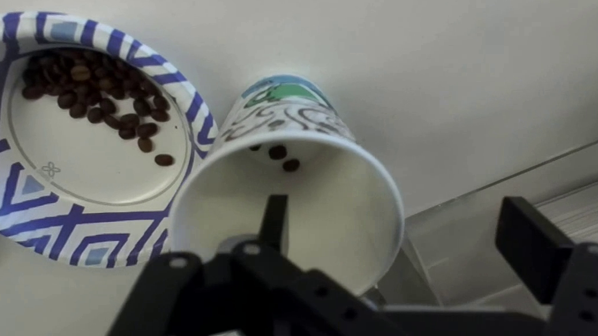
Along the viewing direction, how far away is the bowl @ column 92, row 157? 267 mm
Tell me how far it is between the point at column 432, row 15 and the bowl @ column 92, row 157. 220 mm
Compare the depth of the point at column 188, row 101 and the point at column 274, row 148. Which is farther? The point at column 274, row 148
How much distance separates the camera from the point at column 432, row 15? 237 mm
